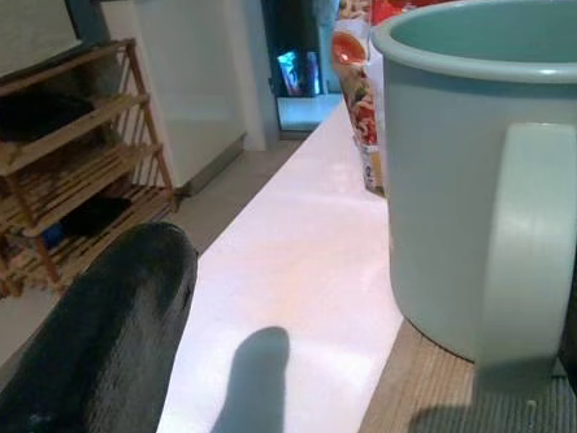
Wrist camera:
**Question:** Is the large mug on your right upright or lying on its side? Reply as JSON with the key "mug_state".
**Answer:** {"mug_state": "upright"}

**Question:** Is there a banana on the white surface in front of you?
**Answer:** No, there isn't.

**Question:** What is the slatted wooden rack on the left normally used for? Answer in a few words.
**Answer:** Storing things on its shelves

**Question:** Distance, the spot at pixel (482, 92) to the pale green mug at (551, 150)? No need to be exact.
**Answer:** approx. 18 millimetres

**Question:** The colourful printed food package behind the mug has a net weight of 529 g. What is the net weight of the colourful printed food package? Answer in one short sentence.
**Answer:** Its net weight is 529 g.

